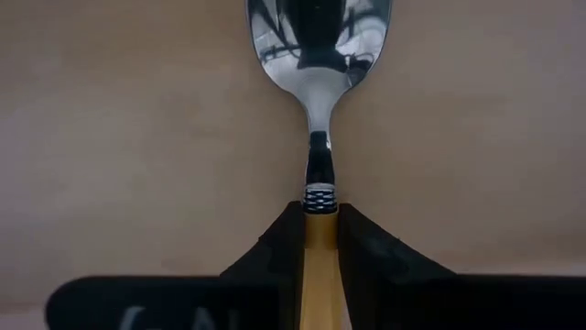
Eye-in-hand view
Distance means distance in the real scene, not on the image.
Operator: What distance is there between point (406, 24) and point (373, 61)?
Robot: I get 2.2 centimeters.
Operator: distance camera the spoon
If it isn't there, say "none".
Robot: About 9.7 centimeters.
